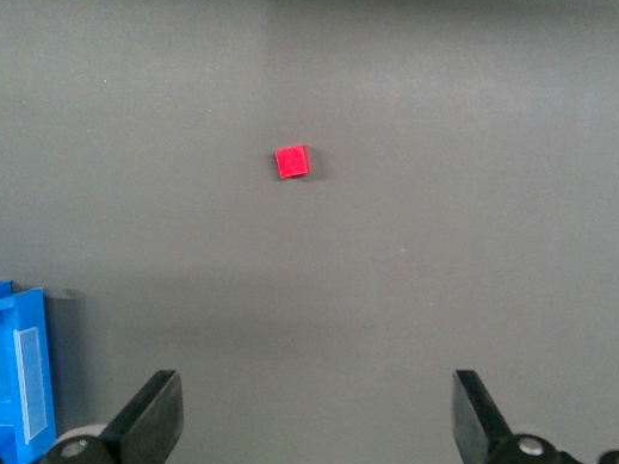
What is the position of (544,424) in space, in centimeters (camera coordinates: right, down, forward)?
(34.2, 28.0, 65.1)

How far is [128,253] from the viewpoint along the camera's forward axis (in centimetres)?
66.1

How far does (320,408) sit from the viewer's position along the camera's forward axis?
679 millimetres

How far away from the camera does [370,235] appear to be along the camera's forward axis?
2.045 ft

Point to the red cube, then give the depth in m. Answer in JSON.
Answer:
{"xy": [293, 162], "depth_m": 0.581}

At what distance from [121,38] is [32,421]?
525 mm

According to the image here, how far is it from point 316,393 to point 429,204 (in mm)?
317

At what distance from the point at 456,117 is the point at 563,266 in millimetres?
251

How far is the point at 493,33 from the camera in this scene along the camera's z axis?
0.56 m

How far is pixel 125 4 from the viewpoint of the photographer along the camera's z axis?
597mm

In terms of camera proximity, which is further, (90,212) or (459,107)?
(90,212)

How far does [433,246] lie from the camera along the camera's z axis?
0.62 meters

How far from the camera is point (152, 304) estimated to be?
67.2 centimetres

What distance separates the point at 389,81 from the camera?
22.96 inches

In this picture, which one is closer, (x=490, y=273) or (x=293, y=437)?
(x=490, y=273)

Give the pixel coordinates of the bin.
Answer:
(1, 372)

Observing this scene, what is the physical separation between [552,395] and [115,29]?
0.78 m

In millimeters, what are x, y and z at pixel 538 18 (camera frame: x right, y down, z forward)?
(285, -267, 551)

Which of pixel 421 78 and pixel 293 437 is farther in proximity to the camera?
pixel 293 437
